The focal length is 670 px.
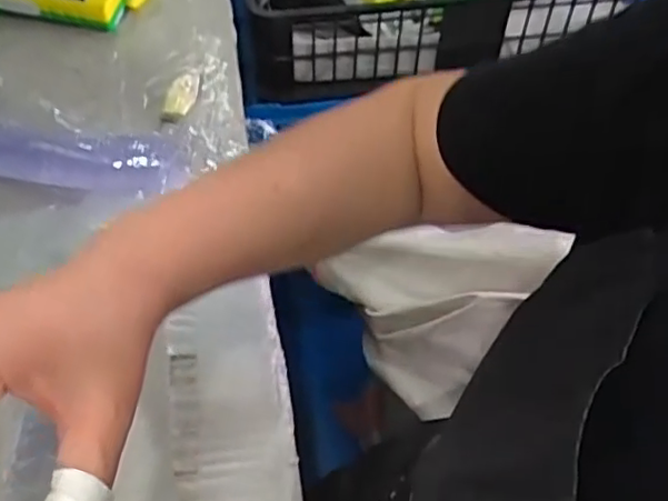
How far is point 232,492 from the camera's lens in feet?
1.26

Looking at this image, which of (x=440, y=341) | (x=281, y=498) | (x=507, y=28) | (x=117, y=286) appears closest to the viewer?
(x=117, y=286)

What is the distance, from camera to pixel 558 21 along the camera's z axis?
91.9cm

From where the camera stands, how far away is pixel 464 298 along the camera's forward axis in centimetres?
64.2

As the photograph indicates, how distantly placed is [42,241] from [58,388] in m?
0.31

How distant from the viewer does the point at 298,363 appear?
48.76 inches

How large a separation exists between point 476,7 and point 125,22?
435mm

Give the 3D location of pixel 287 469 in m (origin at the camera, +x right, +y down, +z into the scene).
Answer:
(-0.028, 0.132, 0.397)

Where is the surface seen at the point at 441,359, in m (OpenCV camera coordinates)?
(0.114, 0.116, 0.712)

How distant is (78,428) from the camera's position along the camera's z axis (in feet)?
0.74

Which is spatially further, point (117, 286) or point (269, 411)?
point (269, 411)

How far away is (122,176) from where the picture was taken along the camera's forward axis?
0.51 meters

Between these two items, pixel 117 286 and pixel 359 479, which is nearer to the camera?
pixel 117 286

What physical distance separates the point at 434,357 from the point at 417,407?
0.215 feet

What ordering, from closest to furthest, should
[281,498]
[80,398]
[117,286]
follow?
1. [80,398]
2. [117,286]
3. [281,498]

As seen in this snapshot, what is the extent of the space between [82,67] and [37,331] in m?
0.47

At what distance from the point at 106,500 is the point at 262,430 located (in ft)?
0.65

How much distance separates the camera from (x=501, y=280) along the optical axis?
2.278 ft

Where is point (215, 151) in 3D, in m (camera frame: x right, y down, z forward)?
(-0.086, -0.071, 0.476)

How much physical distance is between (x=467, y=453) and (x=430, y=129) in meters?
0.17

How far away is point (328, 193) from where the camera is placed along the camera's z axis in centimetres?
33.4

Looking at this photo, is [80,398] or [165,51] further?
[165,51]

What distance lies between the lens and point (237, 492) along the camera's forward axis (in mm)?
385
